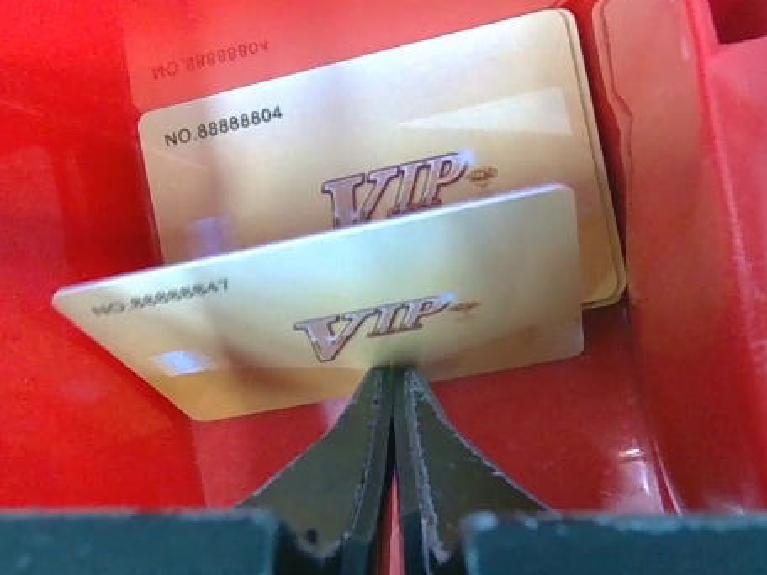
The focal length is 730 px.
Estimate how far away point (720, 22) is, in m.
0.074
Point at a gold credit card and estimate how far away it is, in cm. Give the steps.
Pixel: (253, 330)
Edges: (119, 358), (580, 266)
Span in the image = √((580 - 119)² + (358 - 266)²) = 470 px
Actual span ≈ 8.3 cm
Depth = focal length × actual span / span in the image = 730 × 8.3 / 470 = 12.9 cm
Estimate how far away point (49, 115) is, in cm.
12.6
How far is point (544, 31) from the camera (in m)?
0.132
